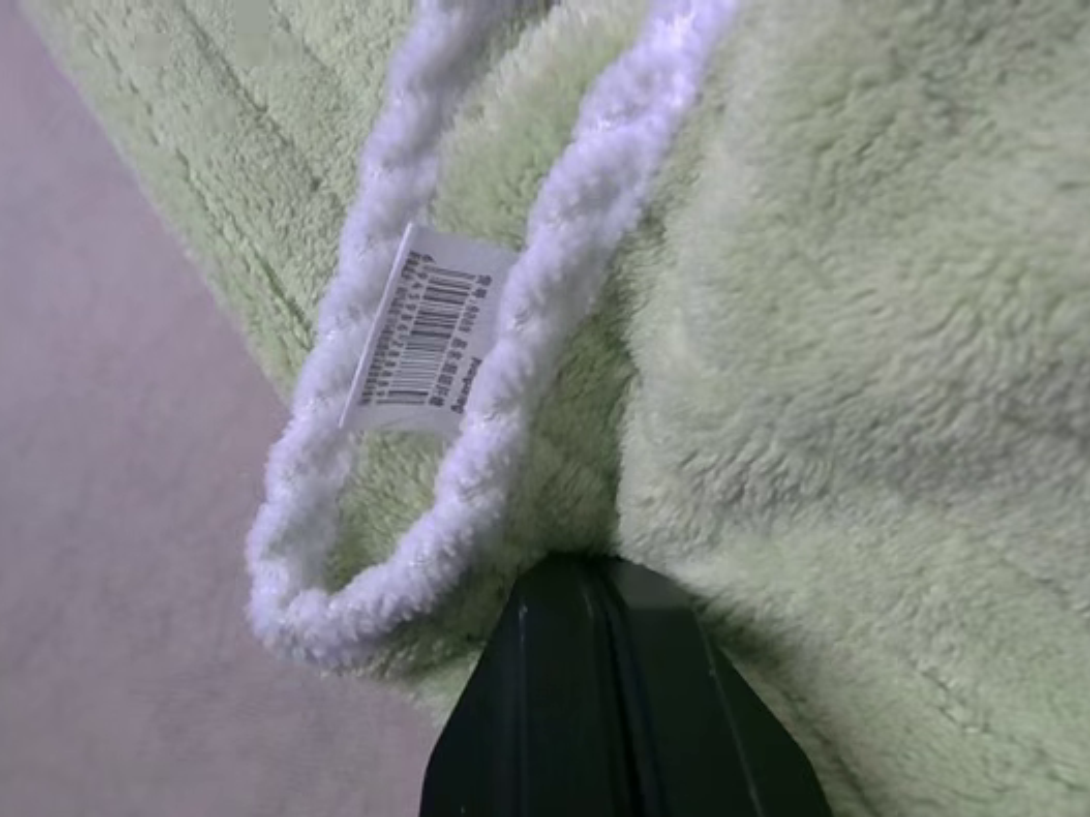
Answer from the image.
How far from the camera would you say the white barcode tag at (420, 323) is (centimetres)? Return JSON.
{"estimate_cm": 8.5}

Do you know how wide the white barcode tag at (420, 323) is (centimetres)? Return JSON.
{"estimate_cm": 1.2}

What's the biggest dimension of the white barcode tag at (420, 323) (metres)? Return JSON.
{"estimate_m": 0.021}

